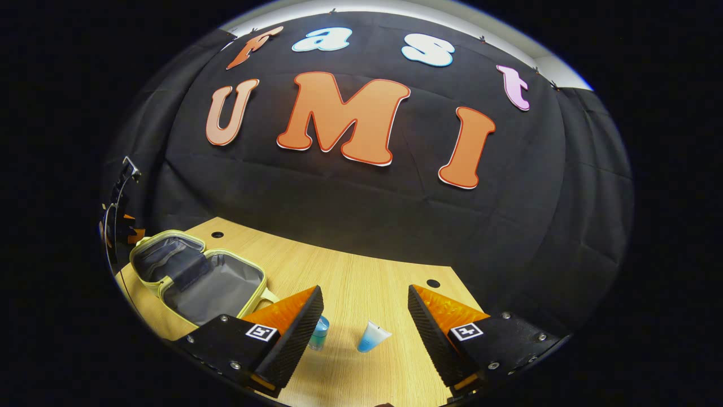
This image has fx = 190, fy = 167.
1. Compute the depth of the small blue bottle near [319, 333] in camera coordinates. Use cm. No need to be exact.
The camera is 20 centimetres from the small blue bottle near [319, 333].
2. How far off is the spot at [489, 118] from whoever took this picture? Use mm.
420 millimetres.
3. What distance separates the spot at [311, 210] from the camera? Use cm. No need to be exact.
It's about 58 centimetres away.
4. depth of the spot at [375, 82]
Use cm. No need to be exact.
Roughly 41 centimetres from the viewpoint.
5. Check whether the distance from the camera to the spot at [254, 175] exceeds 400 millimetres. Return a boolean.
true
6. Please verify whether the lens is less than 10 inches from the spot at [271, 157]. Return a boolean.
false
